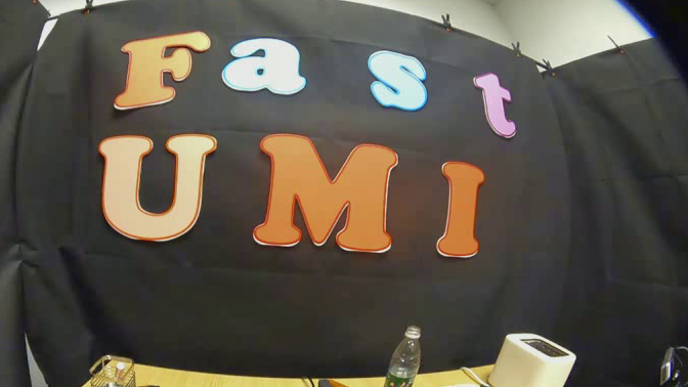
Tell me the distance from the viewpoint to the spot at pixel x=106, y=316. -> 65 centimetres
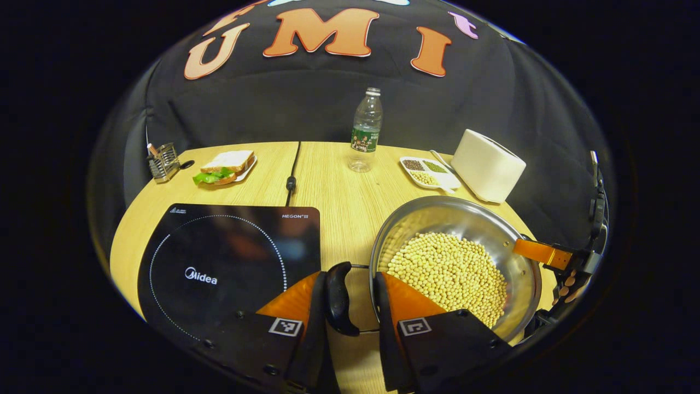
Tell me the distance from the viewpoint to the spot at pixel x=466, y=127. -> 61 centimetres
